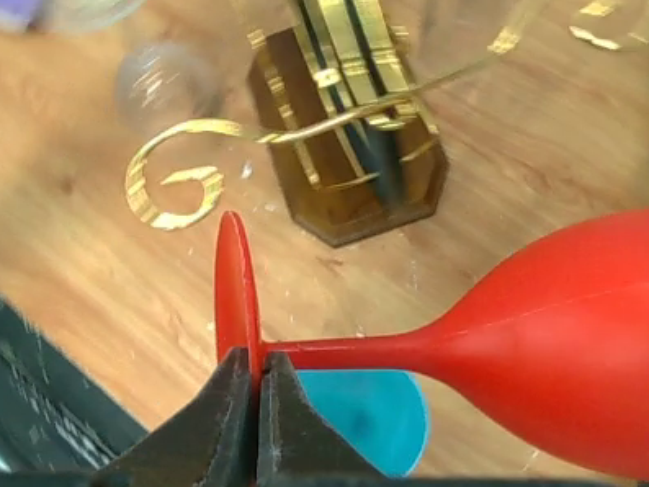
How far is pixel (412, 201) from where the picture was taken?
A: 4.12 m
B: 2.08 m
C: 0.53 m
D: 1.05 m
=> C
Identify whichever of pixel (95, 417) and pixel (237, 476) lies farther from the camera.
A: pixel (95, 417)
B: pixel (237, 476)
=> A
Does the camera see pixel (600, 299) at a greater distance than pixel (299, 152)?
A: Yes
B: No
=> B
